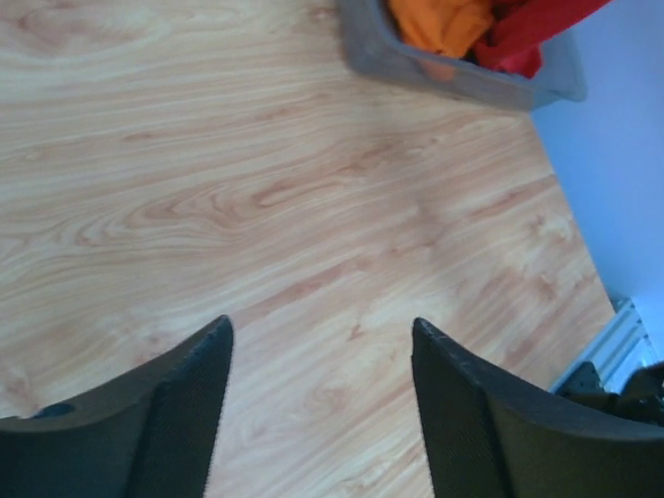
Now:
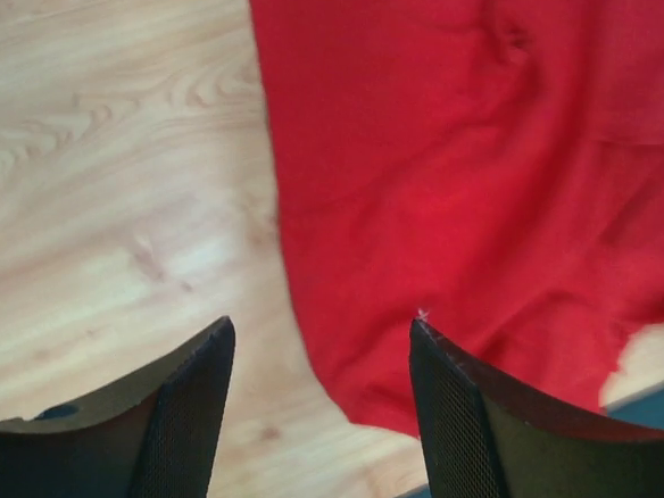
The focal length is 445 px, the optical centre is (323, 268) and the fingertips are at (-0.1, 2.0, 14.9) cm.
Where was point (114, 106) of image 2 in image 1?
[2, 244]
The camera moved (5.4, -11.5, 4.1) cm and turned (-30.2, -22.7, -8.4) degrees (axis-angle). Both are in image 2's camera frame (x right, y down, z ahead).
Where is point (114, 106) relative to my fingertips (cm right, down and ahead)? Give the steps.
Match in image 1: (2, 244)
Lens distortion: small
Corrected for the turn = (2, 244) rotated by (30.2, 22.7, 8.4) degrees = (210, -33)
Shift in y = -33 − 106 = -139 px
Pixels from centre = -33 − 268 = -301 px
Depth = (focal length × move down − pixels from centre × move ahead) ÷ shift = (445 × (-11.5) − (-301) × 4.1) ÷ (-139) = (-5117.5 − (-1234.1)) ÷ (-139) = -3883.4 ÷ (-139) = 27.9 cm
Right of the camera ≈ -13.3 cm
Down from the camera ≈ -10.3 cm
From the fingertips = (right, down, depth) − fingertips = (-13.3, -10.3, 27.9) − (-0.1, 2.0, 14.9) = (-13.2, -12.3, 13.0) cm
Between the fingers? no
